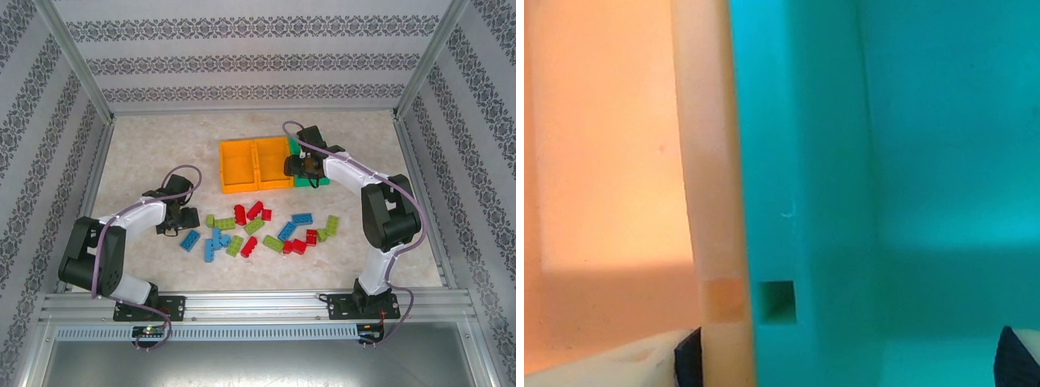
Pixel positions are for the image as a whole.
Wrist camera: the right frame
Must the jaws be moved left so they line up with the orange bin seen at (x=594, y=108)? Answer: Yes.
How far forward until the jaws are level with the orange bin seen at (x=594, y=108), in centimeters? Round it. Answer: 10 centimeters.
